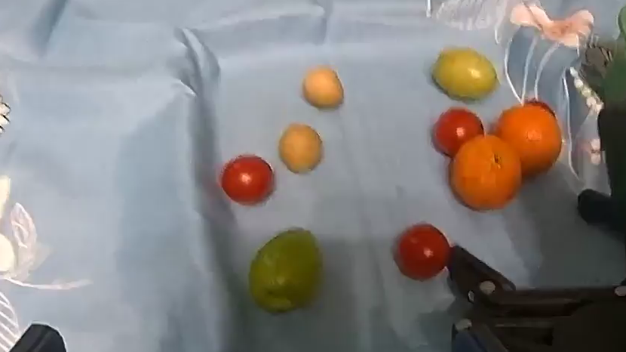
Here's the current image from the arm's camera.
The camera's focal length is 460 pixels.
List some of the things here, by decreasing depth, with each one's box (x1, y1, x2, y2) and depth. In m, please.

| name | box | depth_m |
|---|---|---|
| green fruit | [432, 48, 497, 100] | 0.293 |
| small yellow fruit | [302, 66, 344, 109] | 0.288 |
| red cherry tomato | [432, 107, 484, 157] | 0.263 |
| small yellow fruit | [278, 124, 323, 173] | 0.261 |
| red cherry tomato | [220, 155, 274, 205] | 0.247 |
| red cherry tomato | [394, 223, 450, 280] | 0.218 |
| green fruit | [249, 229, 323, 313] | 0.204 |

